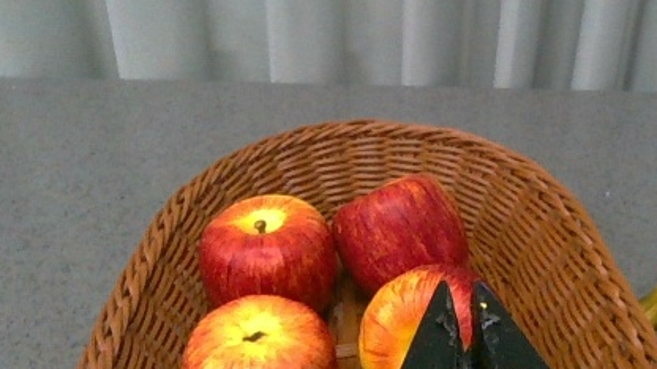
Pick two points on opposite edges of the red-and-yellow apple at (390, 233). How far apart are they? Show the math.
True size ≈ 6.8 cm
Edge pixels: (338, 251), (458, 212)
Size in pixels = √((458 - 338)² + (251 - 212)²) = 126 px
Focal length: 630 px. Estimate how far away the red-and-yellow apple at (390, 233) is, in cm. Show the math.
Distance from the camera = focal length · true size / size in pixels = 630 · 6.8 / 126 = 34.0 cm
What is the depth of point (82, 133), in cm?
56.8
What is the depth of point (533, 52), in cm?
66.2
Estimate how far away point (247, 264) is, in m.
0.30
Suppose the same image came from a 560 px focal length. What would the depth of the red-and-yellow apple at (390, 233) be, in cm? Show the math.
Distance from the camera = focal length · true size / size in pixels = 560 · 6.8 / 126 = 30.2 cm
